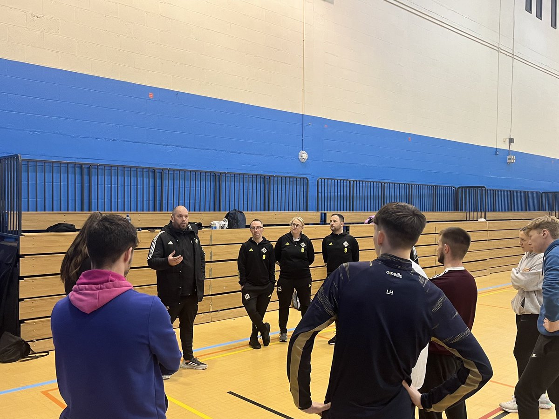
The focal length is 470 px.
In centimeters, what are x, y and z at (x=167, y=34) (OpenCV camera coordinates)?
(-208, -325, 874)

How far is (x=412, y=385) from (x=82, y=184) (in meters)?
6.84

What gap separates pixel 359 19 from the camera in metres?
12.1

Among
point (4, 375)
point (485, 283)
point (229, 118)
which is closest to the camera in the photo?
point (4, 375)

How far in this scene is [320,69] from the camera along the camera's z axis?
11312 mm

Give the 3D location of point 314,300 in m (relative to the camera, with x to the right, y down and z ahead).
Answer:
(0.16, 0.41, 2.11)

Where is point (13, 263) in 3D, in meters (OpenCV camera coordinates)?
(-3.50, 0.71, 6.18)

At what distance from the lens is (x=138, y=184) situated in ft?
27.6

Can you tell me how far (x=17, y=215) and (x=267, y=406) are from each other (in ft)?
13.9

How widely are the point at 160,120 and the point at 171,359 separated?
7.49 m

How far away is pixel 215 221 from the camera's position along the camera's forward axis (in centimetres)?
860

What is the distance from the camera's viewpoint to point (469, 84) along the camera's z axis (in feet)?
51.4

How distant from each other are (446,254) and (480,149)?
1470cm

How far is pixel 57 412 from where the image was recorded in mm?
4344

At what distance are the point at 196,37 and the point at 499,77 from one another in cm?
1235

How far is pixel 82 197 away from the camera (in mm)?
7641

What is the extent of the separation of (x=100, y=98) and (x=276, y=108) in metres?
3.91

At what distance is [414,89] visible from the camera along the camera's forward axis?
13812 mm

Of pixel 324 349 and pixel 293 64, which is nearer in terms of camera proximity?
pixel 324 349

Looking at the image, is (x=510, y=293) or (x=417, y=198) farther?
(x=417, y=198)

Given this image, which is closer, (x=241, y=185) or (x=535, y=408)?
(x=535, y=408)

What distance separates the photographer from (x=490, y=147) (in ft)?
55.2

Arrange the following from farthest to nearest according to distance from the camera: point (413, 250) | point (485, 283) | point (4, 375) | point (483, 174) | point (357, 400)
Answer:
1. point (483, 174)
2. point (485, 283)
3. point (413, 250)
4. point (4, 375)
5. point (357, 400)
